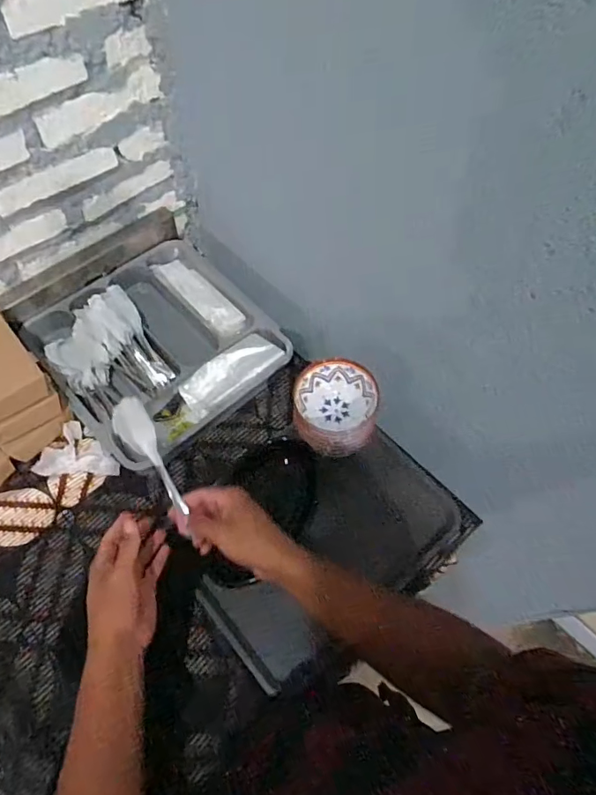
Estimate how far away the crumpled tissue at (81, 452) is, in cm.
75.6
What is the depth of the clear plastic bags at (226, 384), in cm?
78.8
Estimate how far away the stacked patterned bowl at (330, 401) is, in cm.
72.0
